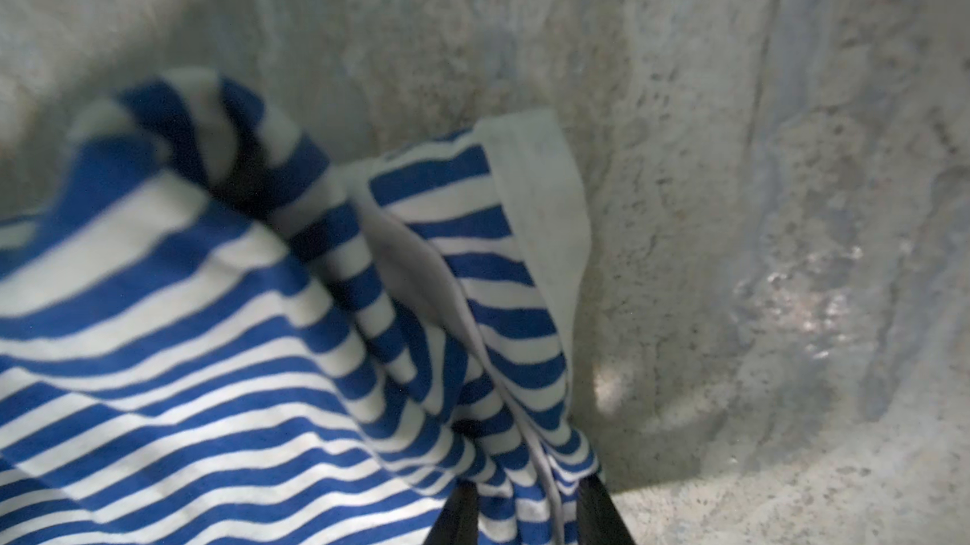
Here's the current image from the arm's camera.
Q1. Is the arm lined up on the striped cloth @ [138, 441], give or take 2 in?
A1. no

